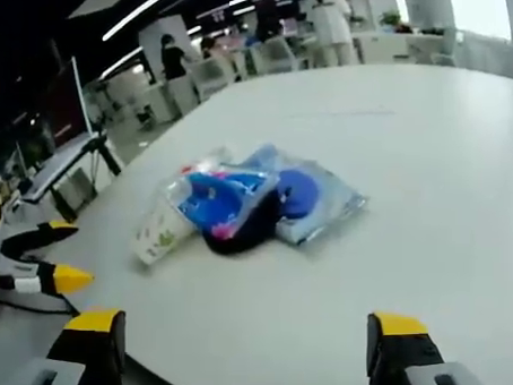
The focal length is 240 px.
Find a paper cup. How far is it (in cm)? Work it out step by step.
Pixel: (165, 227)
Edge pixels: (143, 218), (173, 248)
Span in pixels = sqrt((173 - 143)**2 + (248 - 218)**2) = 42 px
Real span ~ 5.6 cm
Distance = focal length * real span / span in pixels = 240 * 5.6 / 42 = 32.0 cm
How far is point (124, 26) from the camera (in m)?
3.572
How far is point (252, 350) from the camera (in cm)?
18.7
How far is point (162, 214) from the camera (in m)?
0.291
